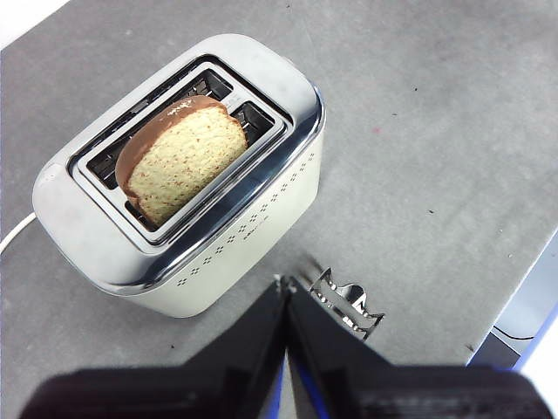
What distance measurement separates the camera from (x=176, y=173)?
31.0 cm

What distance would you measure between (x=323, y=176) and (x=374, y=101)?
5.45 inches

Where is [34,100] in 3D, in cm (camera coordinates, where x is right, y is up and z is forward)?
(-36.7, 16.0, 58.1)

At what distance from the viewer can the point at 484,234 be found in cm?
48.5

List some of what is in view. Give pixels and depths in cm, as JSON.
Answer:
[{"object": "big boxy cream-beige toaster", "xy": [253, 218], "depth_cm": 35.0}]

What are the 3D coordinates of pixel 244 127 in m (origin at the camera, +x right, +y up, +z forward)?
(-0.038, 0.077, 0.370)

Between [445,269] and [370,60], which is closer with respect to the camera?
[445,269]

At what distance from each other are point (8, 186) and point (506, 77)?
2.316 ft

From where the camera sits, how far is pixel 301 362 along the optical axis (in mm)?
94

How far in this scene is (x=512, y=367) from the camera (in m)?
0.43

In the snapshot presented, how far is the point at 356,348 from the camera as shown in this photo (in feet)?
0.28

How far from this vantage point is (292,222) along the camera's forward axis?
0.47 metres

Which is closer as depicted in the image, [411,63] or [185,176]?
[185,176]

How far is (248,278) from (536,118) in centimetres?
44.2

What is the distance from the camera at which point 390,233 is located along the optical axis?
0.49 m

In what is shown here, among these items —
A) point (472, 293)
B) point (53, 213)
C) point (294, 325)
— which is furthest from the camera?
point (472, 293)

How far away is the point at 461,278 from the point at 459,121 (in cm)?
21.8

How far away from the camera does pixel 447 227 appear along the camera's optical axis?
490 millimetres
